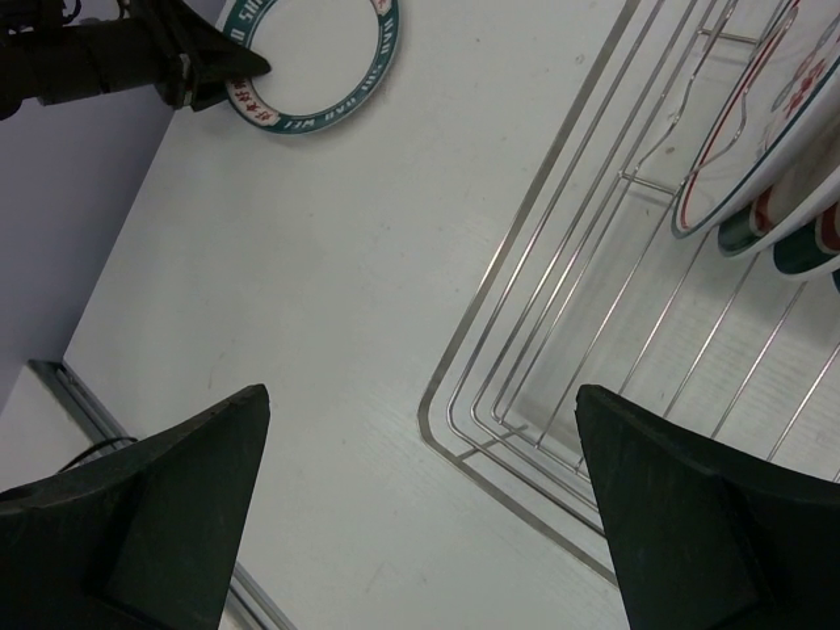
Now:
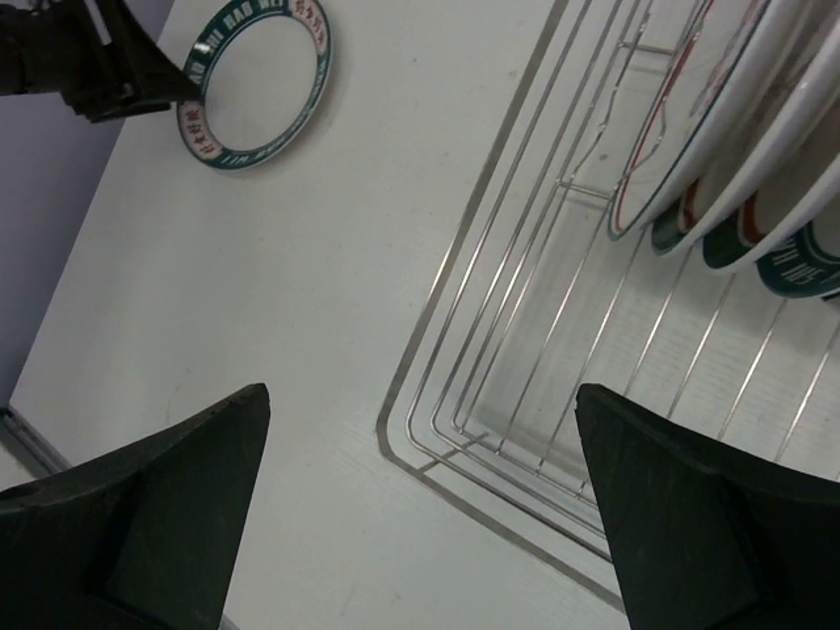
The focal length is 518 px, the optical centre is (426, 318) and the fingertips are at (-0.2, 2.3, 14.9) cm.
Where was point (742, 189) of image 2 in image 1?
[827, 197]
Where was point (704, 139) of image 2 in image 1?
[790, 143]
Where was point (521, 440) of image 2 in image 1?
[561, 436]
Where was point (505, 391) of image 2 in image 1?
[548, 386]
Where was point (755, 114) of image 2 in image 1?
out of view
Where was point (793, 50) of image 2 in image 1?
out of view
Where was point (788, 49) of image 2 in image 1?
out of view
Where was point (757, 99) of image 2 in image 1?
out of view
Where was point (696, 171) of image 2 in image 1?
[776, 174]
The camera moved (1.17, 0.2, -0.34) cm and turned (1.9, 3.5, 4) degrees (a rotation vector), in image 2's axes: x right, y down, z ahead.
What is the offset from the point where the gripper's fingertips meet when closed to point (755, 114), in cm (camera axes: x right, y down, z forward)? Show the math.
Match in image 1: out of view, so can't triangulate
Depth by eye ≈ 19.6 cm
Right of the camera ≈ 12.6 cm
Down from the camera ≈ -7.8 cm
From the fingertips = (right, down, depth) - fingertips = (12.6, -7.8, 19.6) - (-0.2, 2.3, 14.9) = (12.8, -10.1, 4.7) cm
Between the fingers? no
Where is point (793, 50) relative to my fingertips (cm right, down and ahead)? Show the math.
Match in image 1: out of view, so can't triangulate
Depth by eye ≈ 17.9 cm
Right of the camera ≈ 12.9 cm
Down from the camera ≈ -9.4 cm
From the fingertips = (right, down, depth) - fingertips = (12.9, -9.4, 17.9) - (-0.2, 2.3, 14.9) = (13.1, -11.7, 3.0) cm
Between the fingers? no
